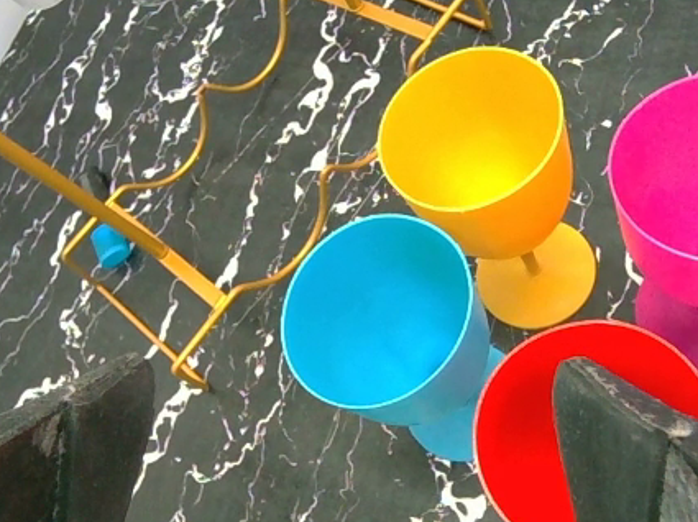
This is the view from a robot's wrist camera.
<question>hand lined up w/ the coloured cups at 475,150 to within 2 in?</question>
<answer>No.</answer>
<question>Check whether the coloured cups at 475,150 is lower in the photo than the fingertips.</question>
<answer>No.</answer>
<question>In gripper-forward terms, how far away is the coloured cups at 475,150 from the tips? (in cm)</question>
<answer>Approx. 20.6 cm.</answer>
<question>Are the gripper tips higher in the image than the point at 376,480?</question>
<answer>Yes.</answer>
